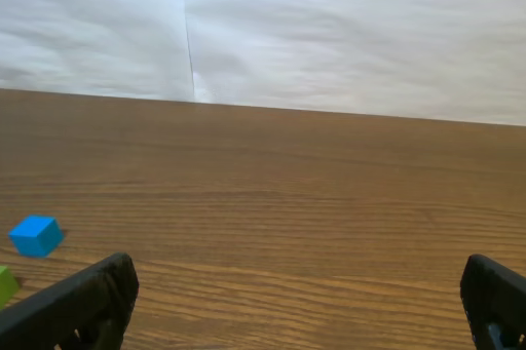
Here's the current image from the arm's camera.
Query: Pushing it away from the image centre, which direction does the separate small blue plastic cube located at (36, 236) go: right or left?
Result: left
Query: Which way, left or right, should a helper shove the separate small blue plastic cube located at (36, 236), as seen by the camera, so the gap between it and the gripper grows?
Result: left
